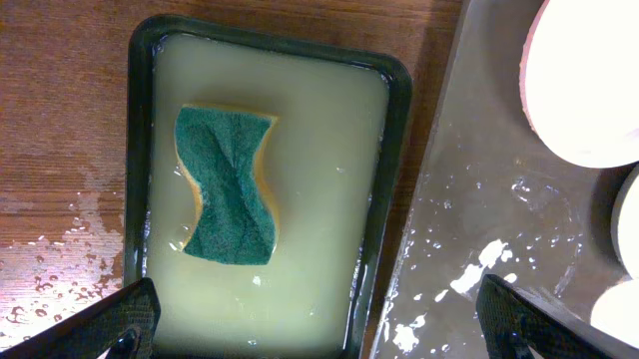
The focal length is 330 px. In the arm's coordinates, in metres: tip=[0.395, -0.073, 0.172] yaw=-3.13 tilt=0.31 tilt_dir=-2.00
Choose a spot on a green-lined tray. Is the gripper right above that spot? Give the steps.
Green-lined tray: pixel (393, 150)
Where the gripper would land: (291, 184)
Gap right in the picture ≈ 0.078 m
Gap up in the picture ≈ 0.029 m
Picture right, in the arm's axes = (cos(yaw), sin(yaw)) = (cos(-3.13), sin(-3.13)) = (-1.000, -0.012)
Picture up, in the arm's axes = (-sin(yaw), cos(yaw)) = (0.012, -1.000)
Move = gap right * picture right + gap up * picture up = 0.078 * (-1.000, -0.012) + 0.029 * (0.012, -1.000) = (-0.078, -0.030) m
Goal = tip + move = (0.395, -0.073) + (-0.078, -0.030) = (0.317, -0.103) m
Distance to move = sqrt((-0.078)^2 + (-0.030)^2) = 0.084 m
Lined up (within 0.02 m)? 0.084 >= 0.02, so no
